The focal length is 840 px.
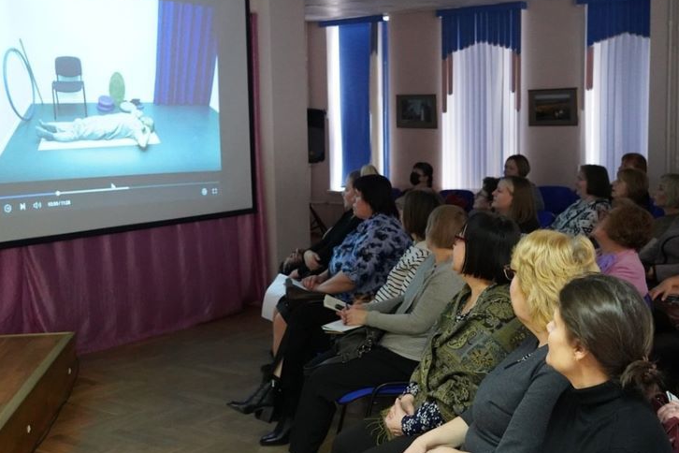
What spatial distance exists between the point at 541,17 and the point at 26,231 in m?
6.60

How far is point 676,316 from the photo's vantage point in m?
4.35

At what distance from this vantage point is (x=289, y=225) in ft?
26.9

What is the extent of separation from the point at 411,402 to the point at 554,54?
7763mm

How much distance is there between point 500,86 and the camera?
1060 cm

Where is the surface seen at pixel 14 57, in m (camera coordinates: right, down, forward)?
(-2.23, -1.16, 6.02)

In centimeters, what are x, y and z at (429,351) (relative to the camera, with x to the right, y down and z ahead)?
(35, 48, 321)

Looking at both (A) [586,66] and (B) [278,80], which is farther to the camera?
(A) [586,66]

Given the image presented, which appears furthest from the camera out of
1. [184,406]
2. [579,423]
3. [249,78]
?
[249,78]

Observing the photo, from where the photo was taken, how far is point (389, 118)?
11.7 metres

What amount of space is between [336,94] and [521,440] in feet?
34.0

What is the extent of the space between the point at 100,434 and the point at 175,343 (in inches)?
80.8

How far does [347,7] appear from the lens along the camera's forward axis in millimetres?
10627

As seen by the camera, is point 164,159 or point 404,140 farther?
point 404,140

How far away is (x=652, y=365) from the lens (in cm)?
182

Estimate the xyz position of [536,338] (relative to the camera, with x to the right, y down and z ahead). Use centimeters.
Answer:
(62, 35, 262)

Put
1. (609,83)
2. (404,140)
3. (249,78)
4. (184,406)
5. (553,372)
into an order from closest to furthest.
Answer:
1. (553,372)
2. (184,406)
3. (249,78)
4. (609,83)
5. (404,140)

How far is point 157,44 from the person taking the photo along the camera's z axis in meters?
6.98

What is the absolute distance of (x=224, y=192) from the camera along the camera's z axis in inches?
303

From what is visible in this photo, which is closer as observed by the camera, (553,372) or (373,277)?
(553,372)

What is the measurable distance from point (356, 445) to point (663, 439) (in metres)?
1.74

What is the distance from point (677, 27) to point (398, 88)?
4.05 m

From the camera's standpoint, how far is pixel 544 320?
8.23ft
